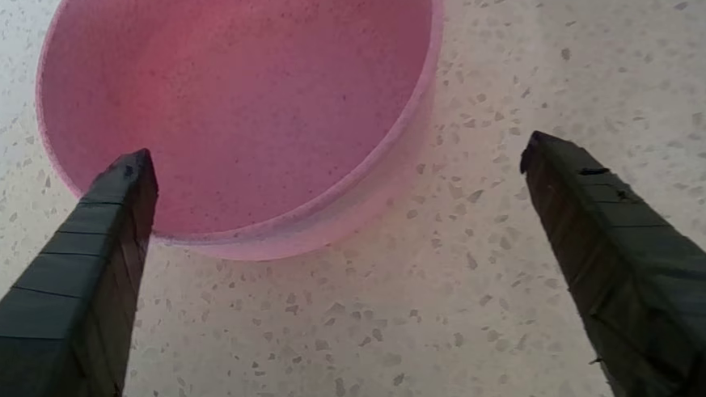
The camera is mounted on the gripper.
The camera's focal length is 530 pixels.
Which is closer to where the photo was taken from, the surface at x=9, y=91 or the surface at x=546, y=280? the surface at x=546, y=280
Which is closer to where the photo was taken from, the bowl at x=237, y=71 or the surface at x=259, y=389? the surface at x=259, y=389
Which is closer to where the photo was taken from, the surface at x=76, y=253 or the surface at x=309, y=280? the surface at x=76, y=253
